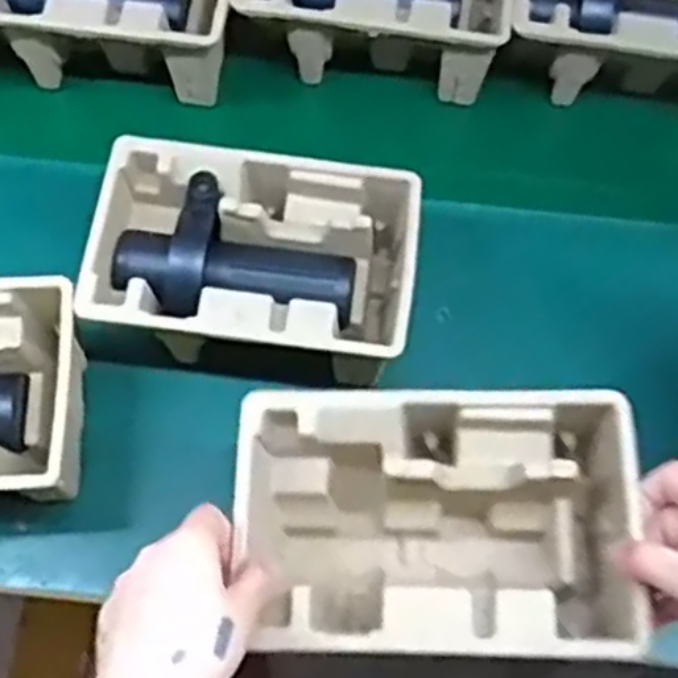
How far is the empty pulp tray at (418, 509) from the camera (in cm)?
57.0
